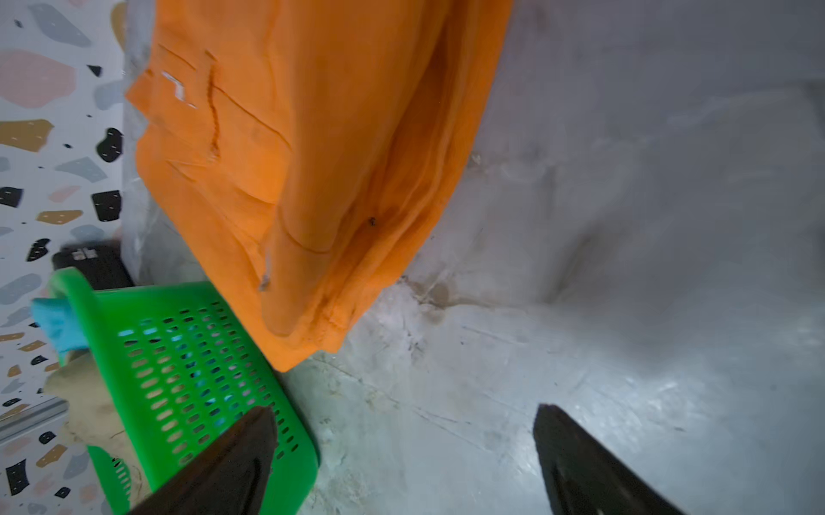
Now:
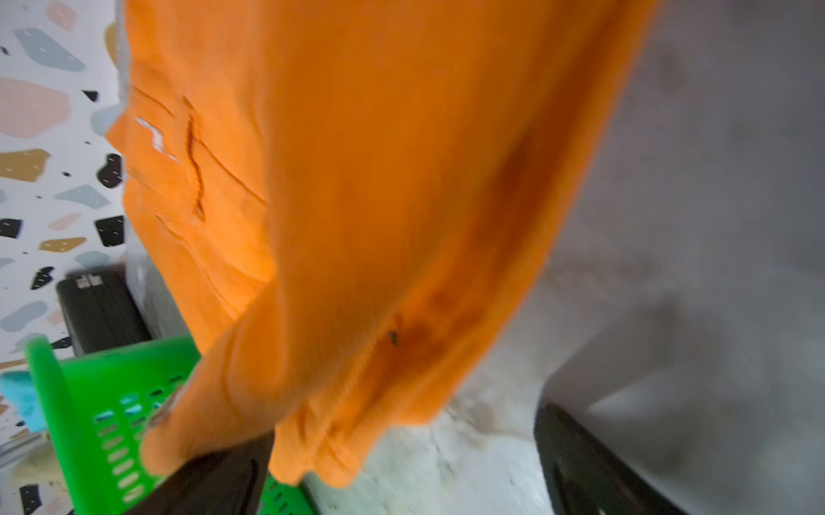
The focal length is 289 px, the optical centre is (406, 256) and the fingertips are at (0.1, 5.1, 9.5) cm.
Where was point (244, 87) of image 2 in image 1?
[262, 32]
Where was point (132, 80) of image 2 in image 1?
[158, 40]
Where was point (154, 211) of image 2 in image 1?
[170, 159]
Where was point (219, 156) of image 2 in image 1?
[235, 97]
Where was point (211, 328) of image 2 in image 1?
[220, 256]
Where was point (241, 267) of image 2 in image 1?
[252, 192]
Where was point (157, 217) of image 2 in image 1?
[172, 165]
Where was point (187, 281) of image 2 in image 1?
[197, 221]
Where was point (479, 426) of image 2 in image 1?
[438, 303]
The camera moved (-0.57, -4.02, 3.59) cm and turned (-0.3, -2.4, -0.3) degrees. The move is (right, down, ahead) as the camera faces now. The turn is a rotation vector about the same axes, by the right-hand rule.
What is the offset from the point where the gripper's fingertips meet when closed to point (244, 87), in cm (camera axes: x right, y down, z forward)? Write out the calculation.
In image 1: (262, 32)
Lens distortion: small, but non-square pixels can throw off triangulation
Depth by eye ≈ 9.6 cm
Right of the camera ≈ -5.4 cm
Down from the camera ≈ -5.2 cm
Offset = (right, down, depth) - fingertips = (-5.4, -5.2, 9.6) - (0.1, 5.1, 9.5) = (-5.5, -10.3, 0.1) cm
Between the fingers? no
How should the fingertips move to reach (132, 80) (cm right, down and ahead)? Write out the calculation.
In image 1: (158, 40)
Lens distortion: small
Without the rotation = (158, 40) rotated by (0.3, 2.4, 0.3) degrees = (178, 44)
Parallax in x = 178 - 132 = 46 px
Pixels from centre = 178 - 406 = -228 px
Depth = (focal length × move right - pixels from centre × move ahead) / parallax = (289 × (-0.57) - (-228) × 3.59) / 46 = (-164.73 - (-818.52)) / 46 = 653.79 / 46 = 14.2 cm
Right of the camera ≈ -13.5 cm
Down from the camera ≈ -8.1 cm
Offset = (right, down, depth) - fingertips = (-13.5, -8.1, 14.2) - (0.1, 5.1, 9.5) = (-13.6, -13.2, 4.7) cm
Between the fingers? no
